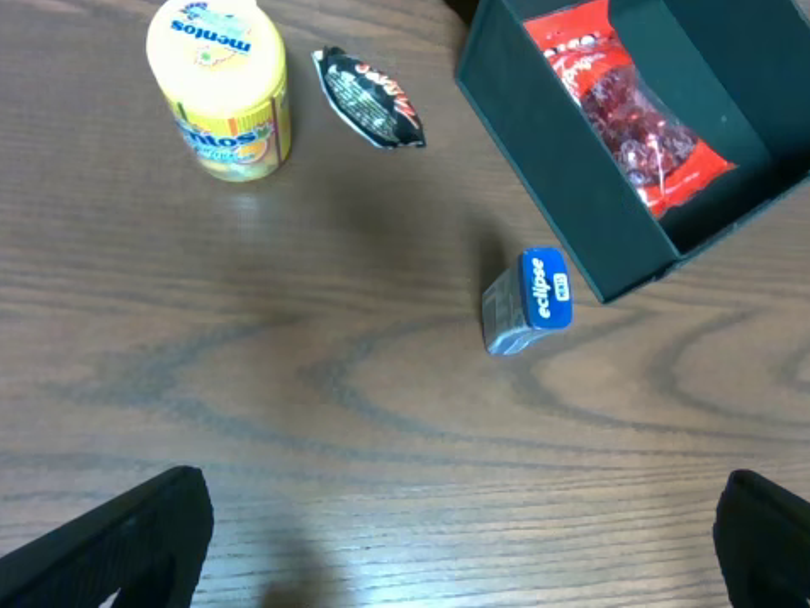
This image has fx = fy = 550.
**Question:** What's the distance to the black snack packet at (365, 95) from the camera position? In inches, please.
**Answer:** Approximately 12.9 inches.

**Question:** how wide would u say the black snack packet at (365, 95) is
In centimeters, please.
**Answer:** Approximately 3.5 centimeters.

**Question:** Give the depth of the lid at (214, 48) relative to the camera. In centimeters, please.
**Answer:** Approximately 23.2 centimeters.

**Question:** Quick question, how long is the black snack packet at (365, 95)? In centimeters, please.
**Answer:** Approximately 8.3 centimeters.

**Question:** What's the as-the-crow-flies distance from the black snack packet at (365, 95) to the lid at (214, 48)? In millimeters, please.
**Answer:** Approximately 109 millimeters.

